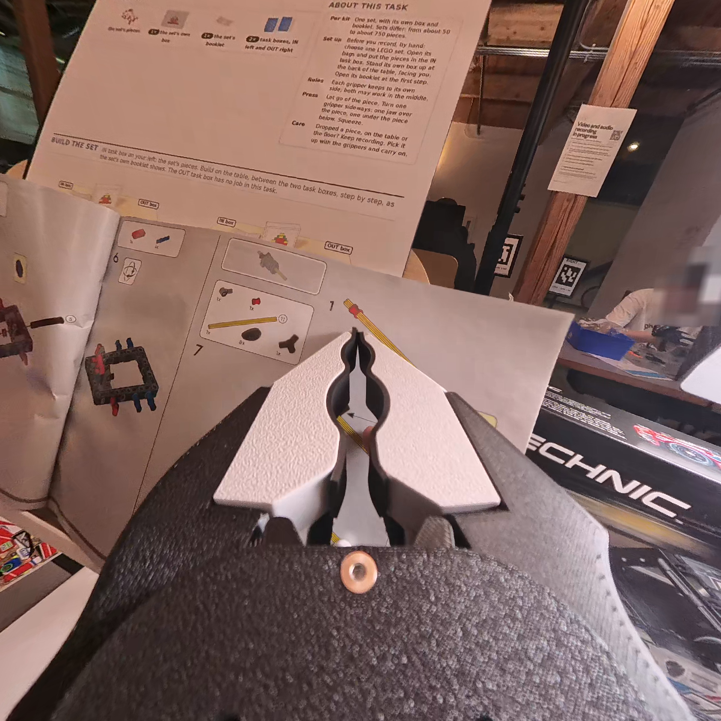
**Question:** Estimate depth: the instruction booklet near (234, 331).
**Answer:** 0.157 metres

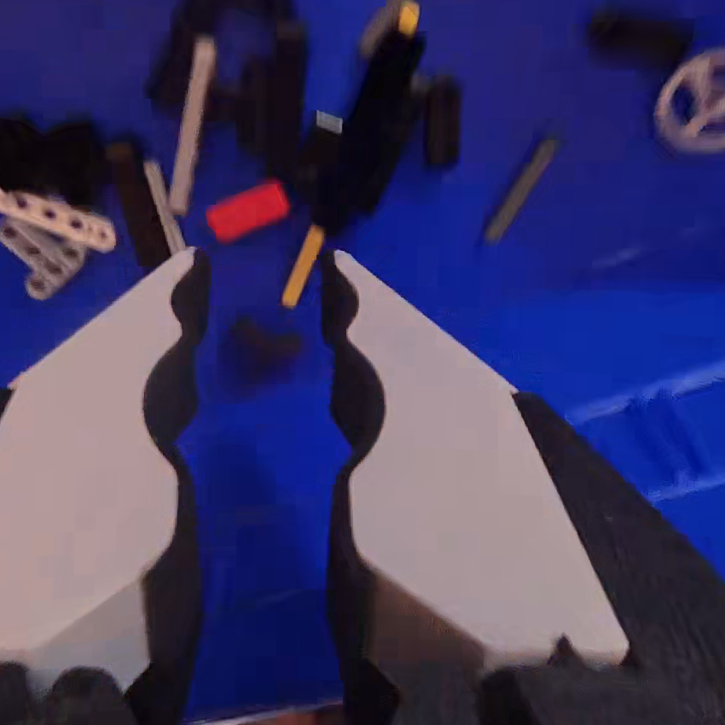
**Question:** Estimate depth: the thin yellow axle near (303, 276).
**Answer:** 0.199 metres

